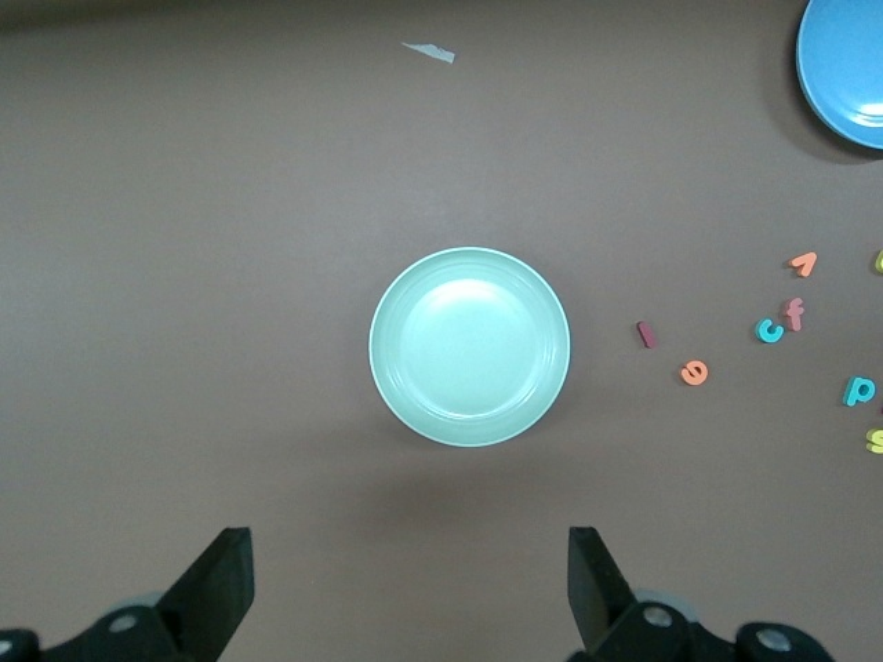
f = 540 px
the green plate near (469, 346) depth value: 21 inches
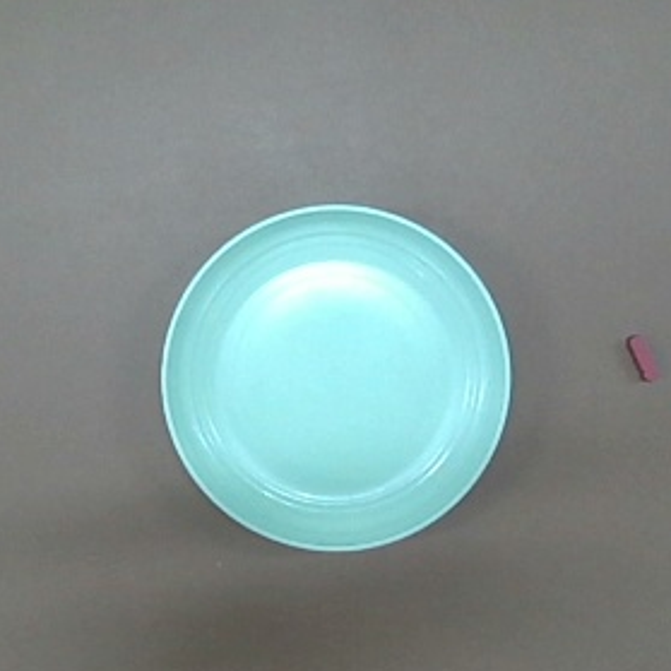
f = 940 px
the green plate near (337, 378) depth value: 22 inches
